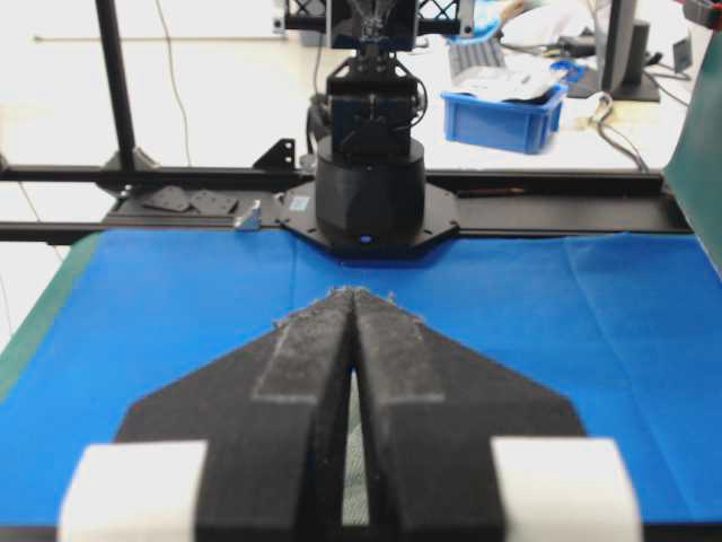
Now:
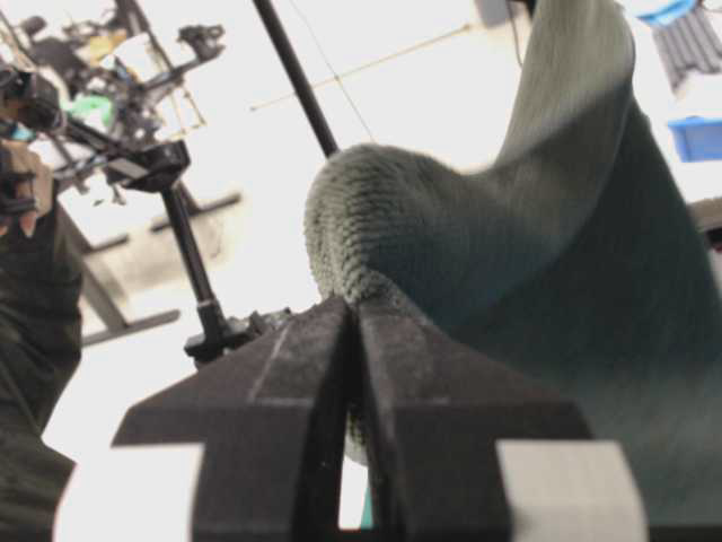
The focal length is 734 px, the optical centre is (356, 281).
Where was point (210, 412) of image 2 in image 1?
on the gripper
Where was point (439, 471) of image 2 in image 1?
on the gripper
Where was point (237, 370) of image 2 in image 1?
on the gripper
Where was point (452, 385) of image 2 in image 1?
on the gripper
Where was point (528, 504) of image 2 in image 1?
on the gripper
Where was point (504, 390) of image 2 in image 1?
on the gripper
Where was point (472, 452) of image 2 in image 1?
on the gripper
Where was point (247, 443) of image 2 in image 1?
on the gripper
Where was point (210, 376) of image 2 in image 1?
on the gripper
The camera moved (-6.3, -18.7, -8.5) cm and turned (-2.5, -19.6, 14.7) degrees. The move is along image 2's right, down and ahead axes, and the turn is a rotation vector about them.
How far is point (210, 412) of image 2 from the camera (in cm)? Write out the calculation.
Same point in image 1: it moves with the camera, so can't triangulate
Estimated depth ≈ 8.8 cm
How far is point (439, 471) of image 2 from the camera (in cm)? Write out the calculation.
Same point in image 1: it moves with the camera, so can't triangulate
Estimated depth ≈ 7.9 cm
